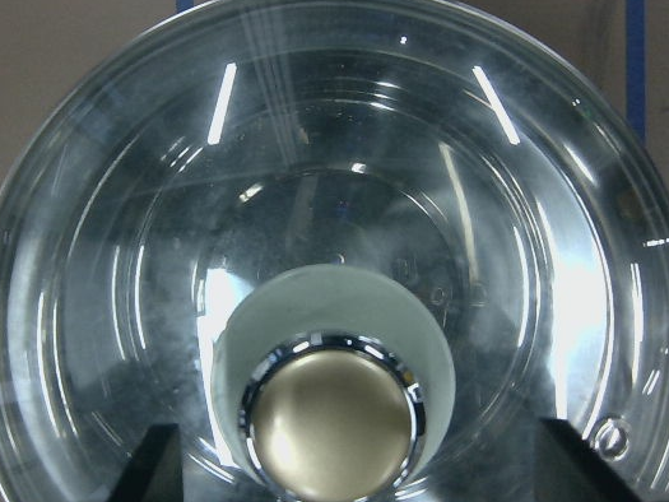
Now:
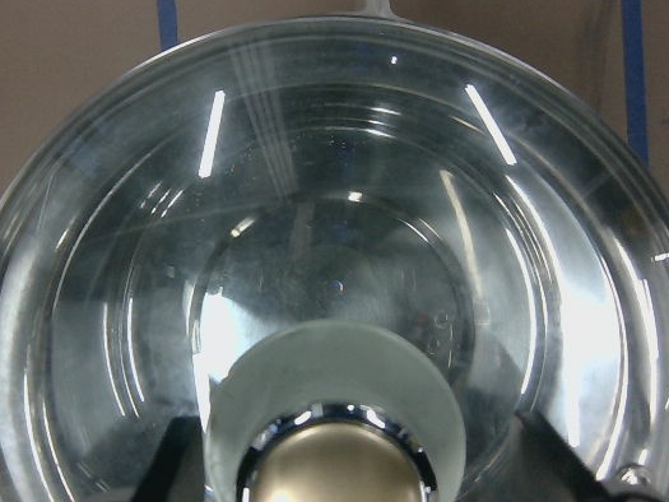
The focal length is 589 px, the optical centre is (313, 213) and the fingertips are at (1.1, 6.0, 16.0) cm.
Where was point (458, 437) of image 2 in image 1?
[448, 379]
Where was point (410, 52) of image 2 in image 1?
[418, 21]
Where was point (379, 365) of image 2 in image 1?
[381, 305]
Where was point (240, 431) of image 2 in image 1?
[243, 362]
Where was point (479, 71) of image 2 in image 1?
[484, 41]
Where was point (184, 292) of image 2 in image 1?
[190, 255]
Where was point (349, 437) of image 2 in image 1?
[347, 364]
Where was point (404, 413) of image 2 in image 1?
[399, 352]
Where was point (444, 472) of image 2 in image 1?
[433, 410]
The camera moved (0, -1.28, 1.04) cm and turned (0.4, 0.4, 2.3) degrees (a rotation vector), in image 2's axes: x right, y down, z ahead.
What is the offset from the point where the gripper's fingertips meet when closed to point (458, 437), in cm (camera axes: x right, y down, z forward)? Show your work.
Same point in image 1: (448, 379)
Lens distortion: small
Corrected for the turn = (448, 379) rotated by (-0.4, -0.4, -2.3) degrees = (451, 378)
Parallax in y = 378 - 437 = -59 px
Pixels from centre = 378 - 213 = 165 px
Depth = (focal length × move down - pixels from centre × move ahead) / parallax = (589 × (-1.28) - 165 × 1.04) / (-59) = (-753.92 - 171.6) / (-59) = -925.52 / (-59) = 15.7 cm
Right of the camera = (x - centre x) × depth / focal length = (458 - 313) × 15.7 / 589 = 3.9 cm
Down from the camera = (y - centre y) × depth / focal length = (437 - 213) × 15.7 / 589 = 6.0 cm
From the fingertips = (right, down, depth) - fingertips = (3.9, 6.0, 15.7) - (1.1, 6.0, 16.0) = (2.8, 0.0, -0.3) cm
Between the fingers? maybe
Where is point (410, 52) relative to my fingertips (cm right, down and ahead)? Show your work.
Same point in image 1: (418, 21)
Lens distortion: small
Corrected for the turn = (418, 21) rotated by (-0.4, -0.4, -2.3) degrees = (406, 22)
Parallax in y = 22 - 52 = -30 px
Pixels from centre = 22 - 213 = -191 px
Depth = (focal length × move down - pixels from centre × move ahead) / parallax = (589 × (-1.28) - (-191) × 1.04) / (-30) = (-753.92 - (-198.64)) / (-30) = -555.28 / (-30) = 18.5 cm
Right of the camera = (x - centre x) × depth / focal length = (410 - 313) × 18.5 / 589 = 3.0 cm
Down from the camera = (y - centre y) × depth / focal length = (52 - 213) × 18.5 / 589 = -5.1 cm
From the fingertips = (right, down, depth) - fingertips = (3.0, -5.1, 18.5) - (1.1, 6.0, 16.0) = (1.9, -11.1, 2.5) cm
Between the fingers? no
